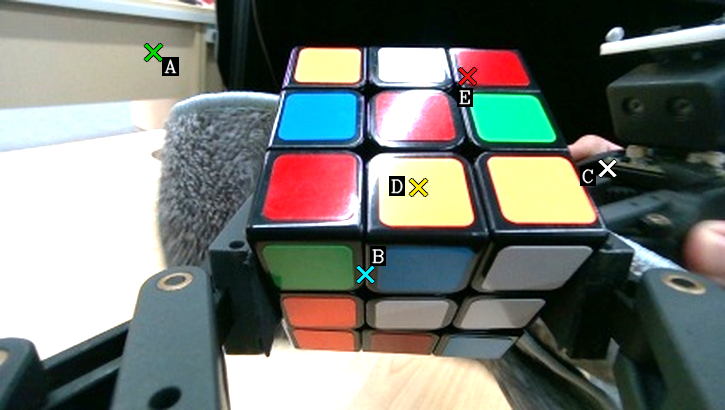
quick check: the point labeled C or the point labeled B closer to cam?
The point labeled B sits closer.
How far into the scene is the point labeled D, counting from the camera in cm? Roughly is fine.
It's 7 centimeters away.
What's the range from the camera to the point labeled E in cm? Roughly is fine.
9 centimeters.
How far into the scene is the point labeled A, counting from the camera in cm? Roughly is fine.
Roughly 154 centimeters.
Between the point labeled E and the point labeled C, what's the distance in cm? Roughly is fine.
Approximately 12 centimeters.
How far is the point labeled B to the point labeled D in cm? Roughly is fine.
~2 centimeters
